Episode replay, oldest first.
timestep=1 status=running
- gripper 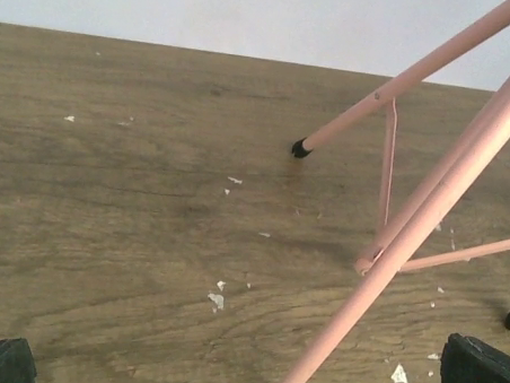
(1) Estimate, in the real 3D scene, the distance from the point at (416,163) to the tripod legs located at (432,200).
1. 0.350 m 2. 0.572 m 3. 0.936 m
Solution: 1.
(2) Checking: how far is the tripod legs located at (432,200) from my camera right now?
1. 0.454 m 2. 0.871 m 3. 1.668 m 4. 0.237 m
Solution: 4.
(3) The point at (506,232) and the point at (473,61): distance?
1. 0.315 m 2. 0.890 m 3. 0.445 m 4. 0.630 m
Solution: 1.
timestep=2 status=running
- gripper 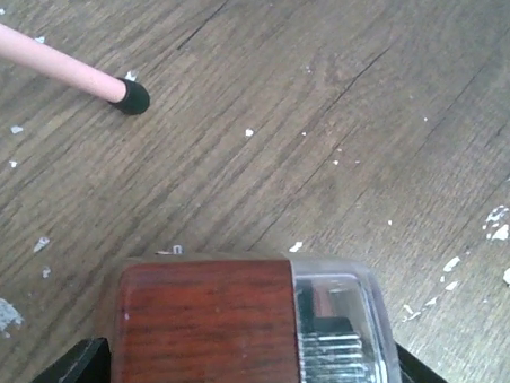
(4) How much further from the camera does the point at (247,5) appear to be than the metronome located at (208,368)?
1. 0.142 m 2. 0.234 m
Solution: 2.
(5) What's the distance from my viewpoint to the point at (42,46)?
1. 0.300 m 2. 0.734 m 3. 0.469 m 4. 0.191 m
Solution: 4.
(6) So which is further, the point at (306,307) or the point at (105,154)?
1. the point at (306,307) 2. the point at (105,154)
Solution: 2.
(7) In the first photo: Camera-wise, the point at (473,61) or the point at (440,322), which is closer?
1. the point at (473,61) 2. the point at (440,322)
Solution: 2.
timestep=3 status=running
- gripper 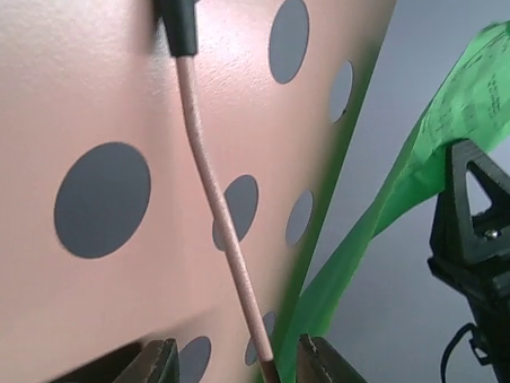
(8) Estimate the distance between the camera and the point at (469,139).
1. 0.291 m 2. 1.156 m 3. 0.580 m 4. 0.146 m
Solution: 1.
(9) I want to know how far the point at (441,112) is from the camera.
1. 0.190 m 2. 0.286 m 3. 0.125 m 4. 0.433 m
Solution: 2.
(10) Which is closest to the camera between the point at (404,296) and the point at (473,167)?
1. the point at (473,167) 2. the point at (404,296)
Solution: 1.
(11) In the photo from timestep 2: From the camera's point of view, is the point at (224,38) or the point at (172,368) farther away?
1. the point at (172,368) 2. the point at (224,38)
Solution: 2.
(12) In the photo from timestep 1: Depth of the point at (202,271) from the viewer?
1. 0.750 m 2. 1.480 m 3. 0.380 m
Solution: 3.
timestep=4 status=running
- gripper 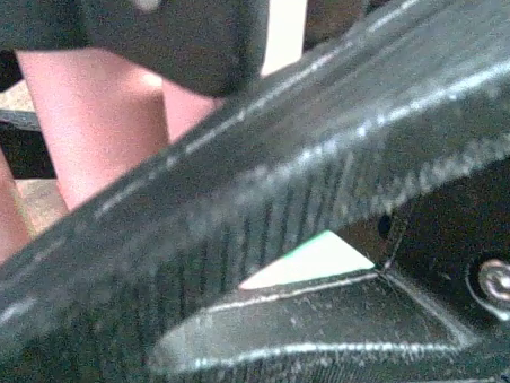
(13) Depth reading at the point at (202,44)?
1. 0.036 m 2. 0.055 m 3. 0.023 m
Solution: 1.
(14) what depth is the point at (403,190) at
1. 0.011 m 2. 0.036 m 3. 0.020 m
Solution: 2.
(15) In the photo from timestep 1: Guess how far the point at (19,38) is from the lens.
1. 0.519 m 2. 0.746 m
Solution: 1.
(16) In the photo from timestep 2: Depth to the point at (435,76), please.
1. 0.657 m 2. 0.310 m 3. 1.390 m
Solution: 2.
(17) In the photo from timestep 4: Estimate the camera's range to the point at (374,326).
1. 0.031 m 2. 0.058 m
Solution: 2.
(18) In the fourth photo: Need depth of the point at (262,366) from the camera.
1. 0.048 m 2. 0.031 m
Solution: 1.
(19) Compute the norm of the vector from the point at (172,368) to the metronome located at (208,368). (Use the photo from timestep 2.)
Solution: 0.006 m
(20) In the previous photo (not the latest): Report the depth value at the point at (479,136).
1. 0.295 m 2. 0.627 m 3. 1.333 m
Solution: 1.
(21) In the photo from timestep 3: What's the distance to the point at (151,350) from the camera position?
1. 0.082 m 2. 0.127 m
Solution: 1.
